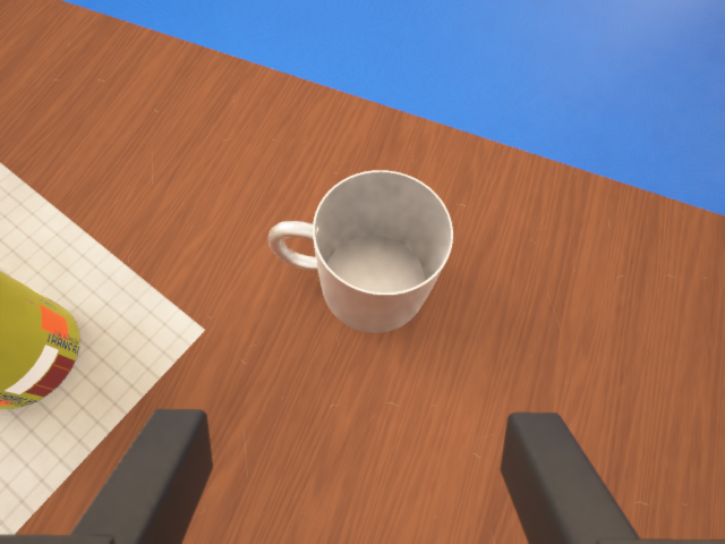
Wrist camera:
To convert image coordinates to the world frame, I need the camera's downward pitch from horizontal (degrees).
67 deg

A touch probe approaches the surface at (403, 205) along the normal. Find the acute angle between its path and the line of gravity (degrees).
89 deg

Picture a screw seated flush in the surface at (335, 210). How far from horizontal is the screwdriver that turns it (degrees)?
0 deg

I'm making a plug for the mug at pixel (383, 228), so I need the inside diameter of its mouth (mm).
79 millimetres

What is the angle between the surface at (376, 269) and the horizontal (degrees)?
0 deg

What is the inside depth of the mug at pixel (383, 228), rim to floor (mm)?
81 millimetres

